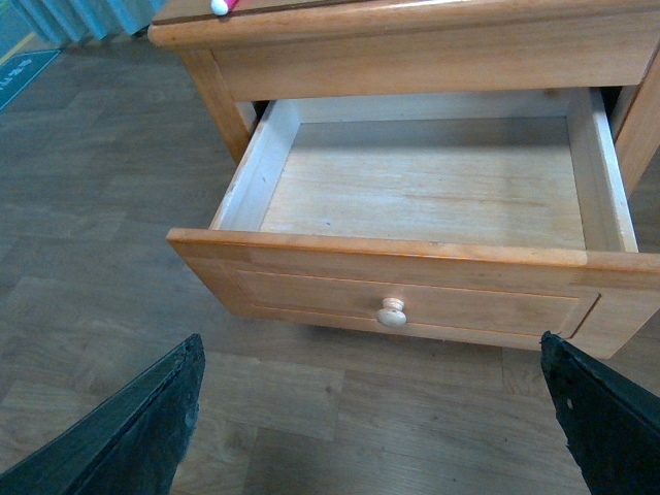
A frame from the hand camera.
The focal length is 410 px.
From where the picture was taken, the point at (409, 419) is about 60 cm away.
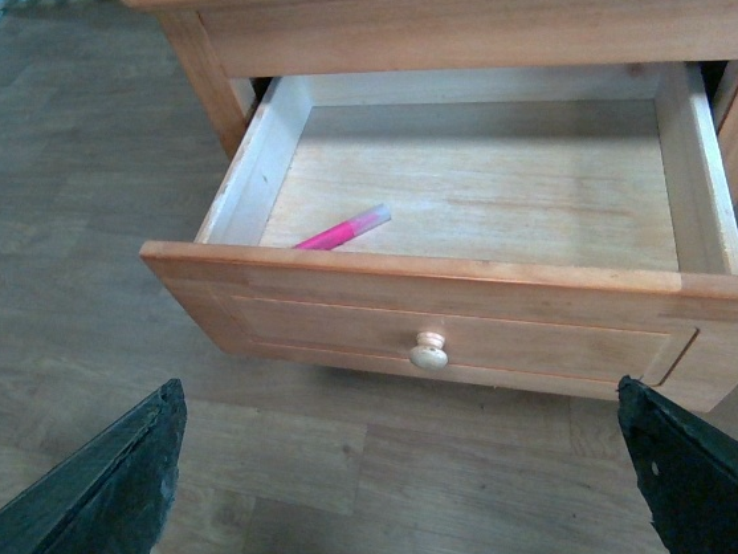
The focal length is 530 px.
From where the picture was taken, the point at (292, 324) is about 37 cm away.
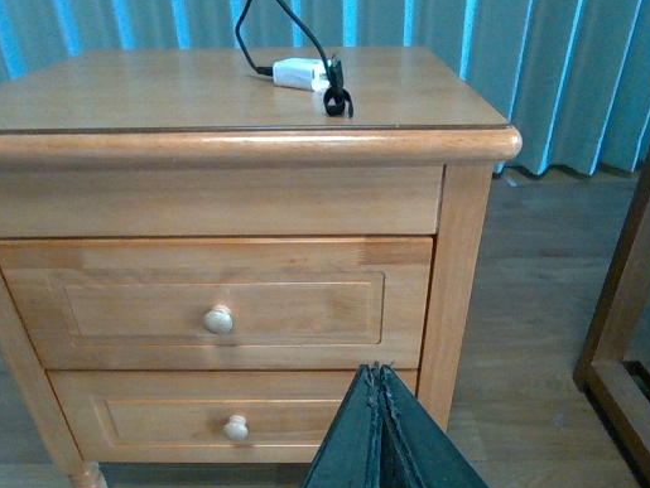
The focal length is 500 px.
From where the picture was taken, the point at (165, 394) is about 50 cm away.
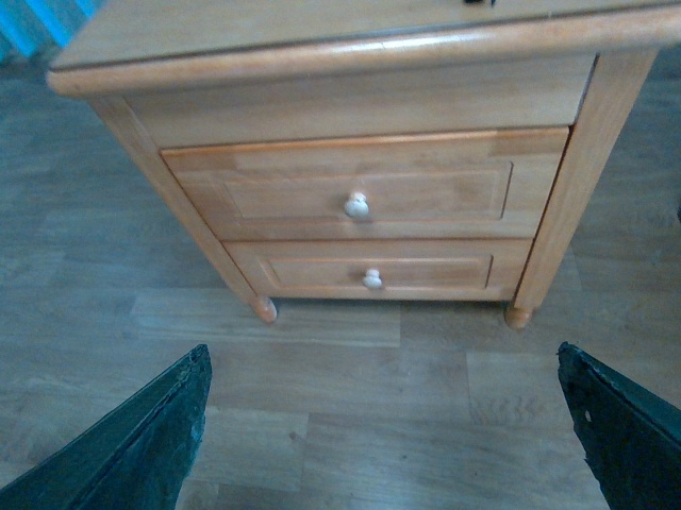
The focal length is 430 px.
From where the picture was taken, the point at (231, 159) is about 40 cm away.
